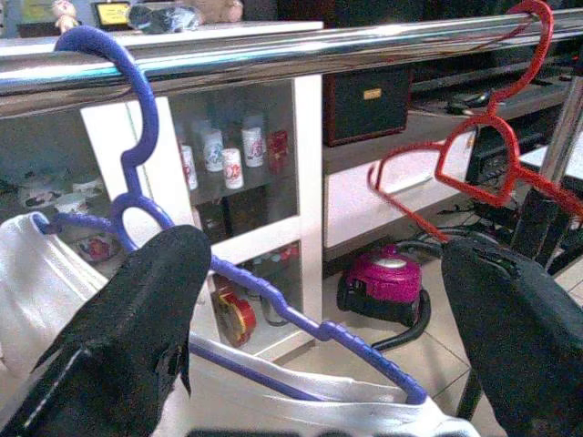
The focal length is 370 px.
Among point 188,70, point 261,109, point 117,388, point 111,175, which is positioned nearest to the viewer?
point 117,388

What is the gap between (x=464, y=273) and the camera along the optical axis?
8.9 centimetres

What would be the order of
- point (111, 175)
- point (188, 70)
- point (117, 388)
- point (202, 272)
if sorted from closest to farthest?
1. point (117, 388)
2. point (202, 272)
3. point (188, 70)
4. point (111, 175)

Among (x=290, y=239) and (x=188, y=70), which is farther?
(x=290, y=239)

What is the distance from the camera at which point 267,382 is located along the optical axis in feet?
0.711

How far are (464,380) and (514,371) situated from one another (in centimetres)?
109.1

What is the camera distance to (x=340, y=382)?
0.213 meters

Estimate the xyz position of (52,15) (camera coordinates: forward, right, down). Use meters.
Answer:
(0.702, -0.463, -0.391)

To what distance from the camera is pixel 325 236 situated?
0.963m

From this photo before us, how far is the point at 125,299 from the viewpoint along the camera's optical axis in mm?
66

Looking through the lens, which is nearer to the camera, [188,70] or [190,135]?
[188,70]

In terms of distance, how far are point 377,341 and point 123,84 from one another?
44.20 inches

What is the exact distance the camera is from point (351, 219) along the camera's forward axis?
3.244ft

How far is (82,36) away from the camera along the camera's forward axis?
12.1cm

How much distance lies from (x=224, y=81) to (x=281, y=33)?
33 mm

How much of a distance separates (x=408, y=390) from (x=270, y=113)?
0.693m

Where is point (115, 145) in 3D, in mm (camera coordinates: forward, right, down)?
(577, -281, -117)

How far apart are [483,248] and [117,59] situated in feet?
0.410

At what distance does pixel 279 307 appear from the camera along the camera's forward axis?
213mm

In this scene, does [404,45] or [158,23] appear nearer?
[404,45]

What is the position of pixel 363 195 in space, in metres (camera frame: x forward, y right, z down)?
(0.974, 0.180, -0.064)

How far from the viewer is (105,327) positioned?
6.1 centimetres

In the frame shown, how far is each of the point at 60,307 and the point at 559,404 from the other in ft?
0.857
